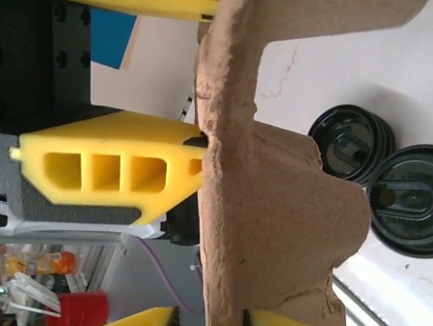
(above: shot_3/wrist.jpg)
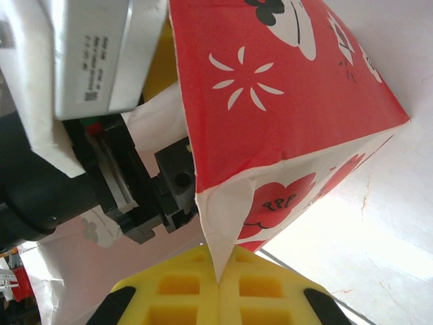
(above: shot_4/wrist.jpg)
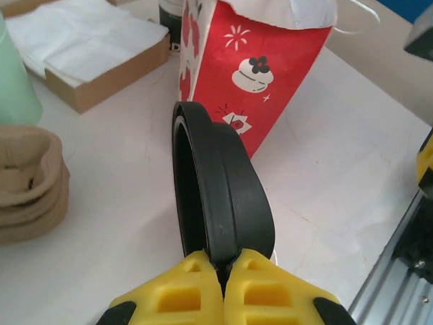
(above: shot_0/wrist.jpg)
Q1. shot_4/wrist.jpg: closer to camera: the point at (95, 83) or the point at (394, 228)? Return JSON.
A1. {"estimate": "point at (95, 83)"}

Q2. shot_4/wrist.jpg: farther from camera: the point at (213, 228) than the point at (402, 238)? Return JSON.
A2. {"estimate": false}

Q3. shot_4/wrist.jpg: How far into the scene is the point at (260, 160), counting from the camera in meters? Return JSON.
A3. {"estimate_m": 0.081}

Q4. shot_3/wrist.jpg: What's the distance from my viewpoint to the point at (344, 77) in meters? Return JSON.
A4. {"estimate_m": 0.497}

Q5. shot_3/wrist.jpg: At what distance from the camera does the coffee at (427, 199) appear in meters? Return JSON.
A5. {"estimate_m": 0.284}

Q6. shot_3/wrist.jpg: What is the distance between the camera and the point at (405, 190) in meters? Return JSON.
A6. {"estimate_m": 0.298}

